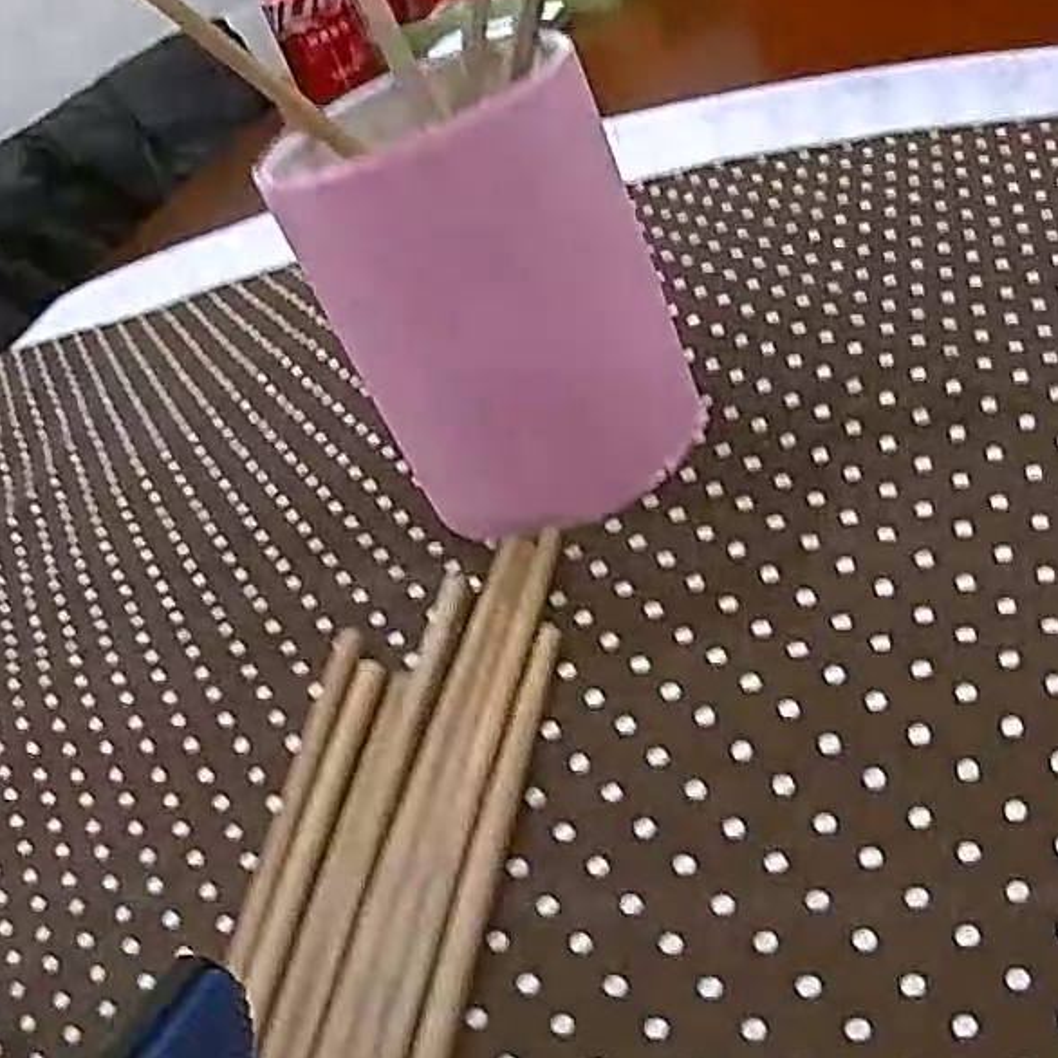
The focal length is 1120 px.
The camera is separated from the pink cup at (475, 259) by 22.6 cm.
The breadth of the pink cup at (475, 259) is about 7.6 cm.
